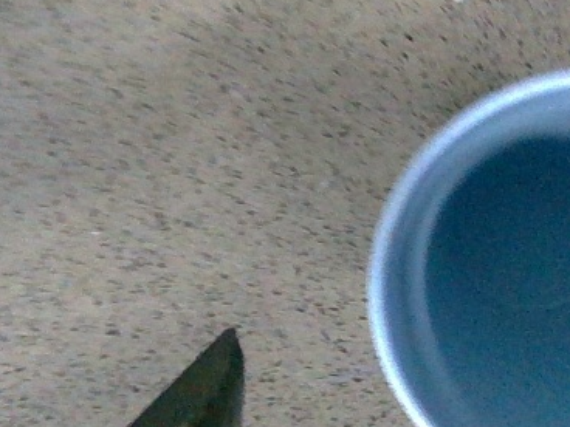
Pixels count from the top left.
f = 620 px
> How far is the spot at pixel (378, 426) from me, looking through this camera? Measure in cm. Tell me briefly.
About 21.8 cm from the camera.
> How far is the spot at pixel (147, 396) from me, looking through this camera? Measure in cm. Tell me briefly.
About 23.6 cm from the camera.
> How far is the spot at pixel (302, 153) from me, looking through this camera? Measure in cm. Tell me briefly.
About 21.8 cm from the camera.
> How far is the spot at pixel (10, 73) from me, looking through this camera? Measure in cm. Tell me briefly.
About 23.8 cm from the camera.
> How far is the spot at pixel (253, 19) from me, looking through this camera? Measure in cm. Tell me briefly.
About 21.8 cm from the camera.
